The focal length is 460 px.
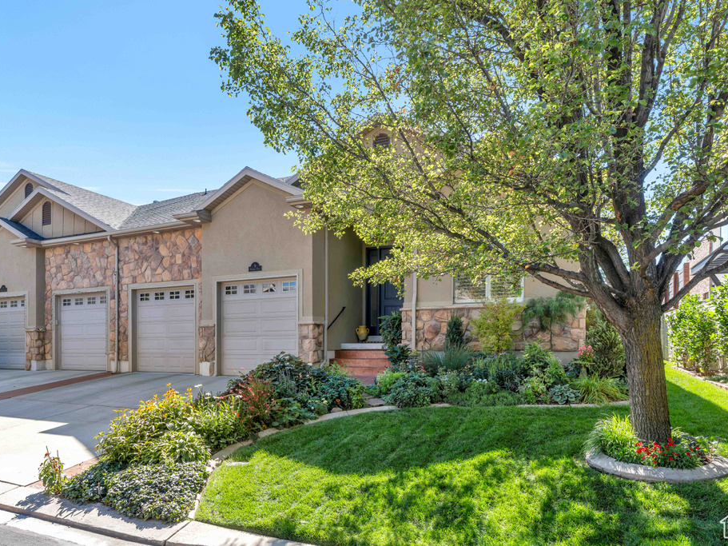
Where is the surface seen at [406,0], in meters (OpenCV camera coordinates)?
(0.40, -2.60, 4.37)

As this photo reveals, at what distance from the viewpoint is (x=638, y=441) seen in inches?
171

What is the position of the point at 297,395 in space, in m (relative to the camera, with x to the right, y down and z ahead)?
(-0.99, 1.81, 6.73)

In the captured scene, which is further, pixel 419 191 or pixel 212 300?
pixel 212 300

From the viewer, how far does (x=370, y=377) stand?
31.2 feet

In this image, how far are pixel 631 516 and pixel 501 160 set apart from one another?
2968 millimetres

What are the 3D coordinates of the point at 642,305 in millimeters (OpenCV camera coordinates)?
(2615, 309, 4410)

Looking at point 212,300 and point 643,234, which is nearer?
point 643,234

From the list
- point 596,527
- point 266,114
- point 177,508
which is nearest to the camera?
point 596,527

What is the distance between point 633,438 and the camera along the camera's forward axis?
14.4ft

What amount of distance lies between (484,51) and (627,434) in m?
3.99

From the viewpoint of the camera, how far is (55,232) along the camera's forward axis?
14608 mm

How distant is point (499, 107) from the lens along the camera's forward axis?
446 centimetres

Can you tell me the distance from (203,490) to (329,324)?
21.8 ft

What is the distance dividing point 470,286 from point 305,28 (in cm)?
630

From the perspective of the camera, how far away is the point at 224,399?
20.5ft

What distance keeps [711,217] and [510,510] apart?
315 cm

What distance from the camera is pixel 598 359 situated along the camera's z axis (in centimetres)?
774

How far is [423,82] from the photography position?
158 inches

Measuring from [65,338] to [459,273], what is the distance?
14236 millimetres

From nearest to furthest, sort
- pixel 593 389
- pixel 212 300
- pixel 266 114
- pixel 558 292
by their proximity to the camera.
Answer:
pixel 266 114
pixel 593 389
pixel 558 292
pixel 212 300

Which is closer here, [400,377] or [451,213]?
[451,213]

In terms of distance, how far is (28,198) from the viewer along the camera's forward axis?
1479 centimetres
